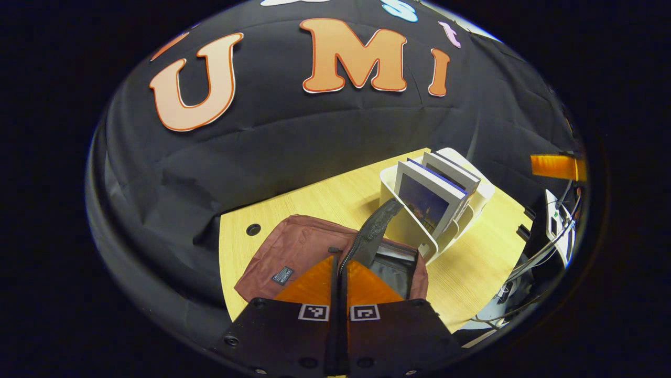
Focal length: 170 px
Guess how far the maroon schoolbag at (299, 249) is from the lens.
34.4 centimetres

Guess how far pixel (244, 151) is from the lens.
43.6 centimetres

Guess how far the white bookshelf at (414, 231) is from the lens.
33.1 centimetres

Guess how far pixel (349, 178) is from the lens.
67.6 centimetres

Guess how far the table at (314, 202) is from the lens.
59.2 centimetres

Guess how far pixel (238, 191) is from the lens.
53.1 centimetres

